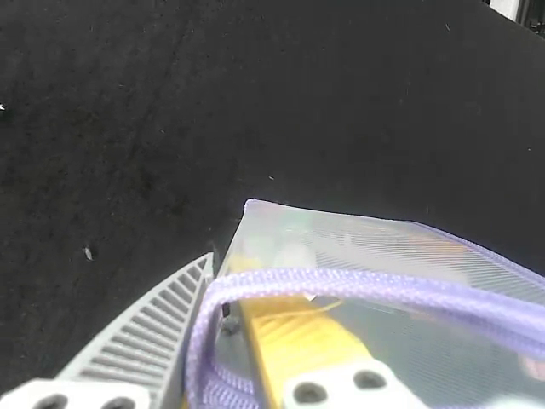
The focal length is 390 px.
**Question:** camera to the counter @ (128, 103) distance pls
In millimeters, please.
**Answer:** 270 mm.

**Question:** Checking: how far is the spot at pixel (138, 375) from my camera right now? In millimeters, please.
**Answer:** 82 mm.

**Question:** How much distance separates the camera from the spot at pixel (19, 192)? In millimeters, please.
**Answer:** 255 mm.

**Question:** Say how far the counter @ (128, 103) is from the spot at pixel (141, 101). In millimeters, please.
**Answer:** 9 mm.

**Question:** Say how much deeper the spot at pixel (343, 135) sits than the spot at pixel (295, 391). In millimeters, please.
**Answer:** 225 mm.

